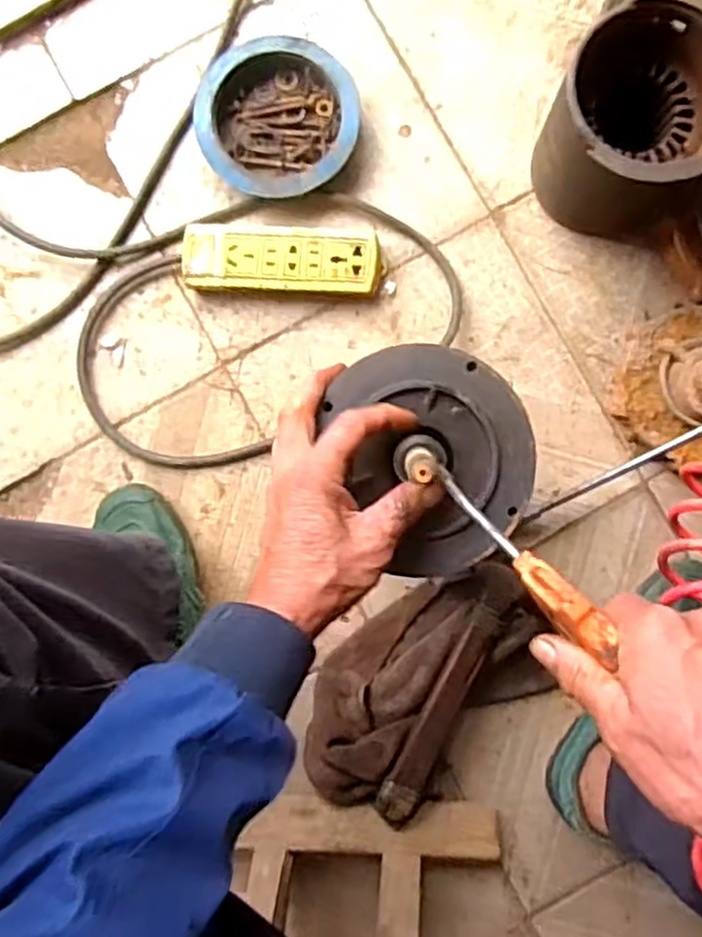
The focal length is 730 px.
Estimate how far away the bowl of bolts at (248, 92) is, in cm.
71.4
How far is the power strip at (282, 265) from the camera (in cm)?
70.4
